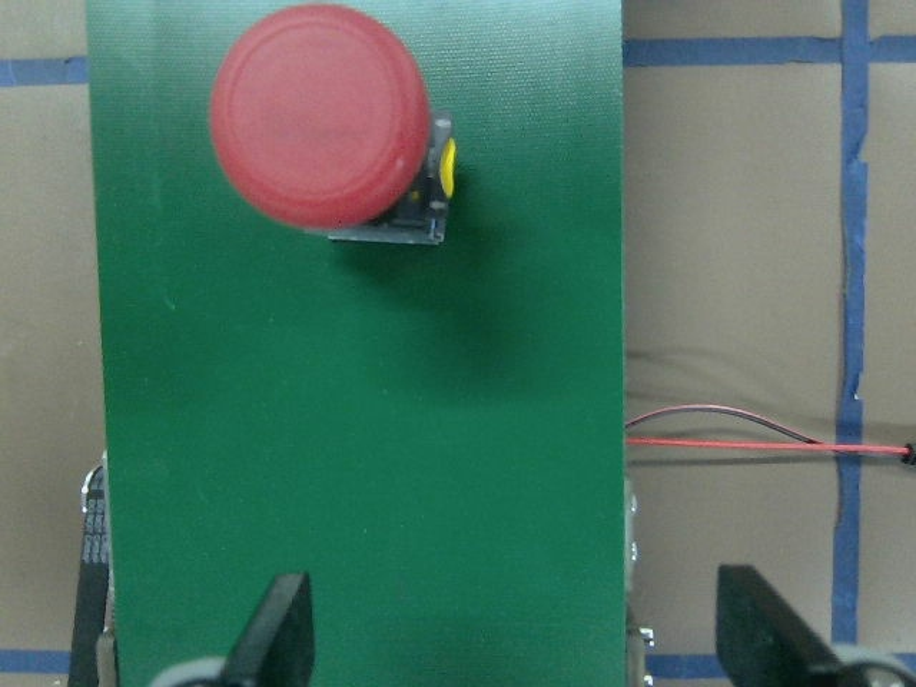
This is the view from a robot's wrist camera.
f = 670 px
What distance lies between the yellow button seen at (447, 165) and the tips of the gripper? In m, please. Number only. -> 0.102
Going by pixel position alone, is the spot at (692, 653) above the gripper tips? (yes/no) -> No.
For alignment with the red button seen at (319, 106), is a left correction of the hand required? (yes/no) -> Yes.
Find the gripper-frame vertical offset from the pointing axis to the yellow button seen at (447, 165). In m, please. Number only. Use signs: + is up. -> 0.100
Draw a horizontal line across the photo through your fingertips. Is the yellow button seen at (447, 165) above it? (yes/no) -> Yes.
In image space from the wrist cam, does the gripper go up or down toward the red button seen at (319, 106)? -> up
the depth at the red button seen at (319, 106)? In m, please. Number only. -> 0.113
